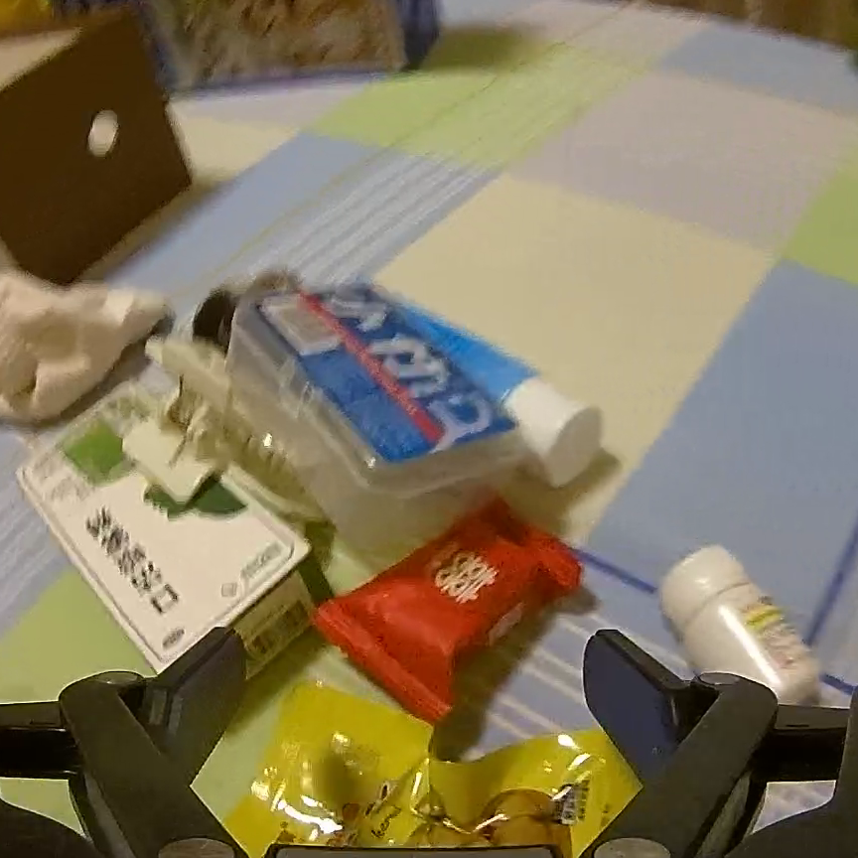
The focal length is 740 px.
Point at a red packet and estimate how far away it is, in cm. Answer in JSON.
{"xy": [462, 591], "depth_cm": 19.5}
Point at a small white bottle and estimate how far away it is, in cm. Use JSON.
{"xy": [726, 622], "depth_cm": 17.6}
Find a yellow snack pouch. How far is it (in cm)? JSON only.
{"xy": [352, 770], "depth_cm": 18.1}
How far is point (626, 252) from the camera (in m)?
0.31
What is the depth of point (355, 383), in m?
0.20
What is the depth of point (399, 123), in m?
0.41
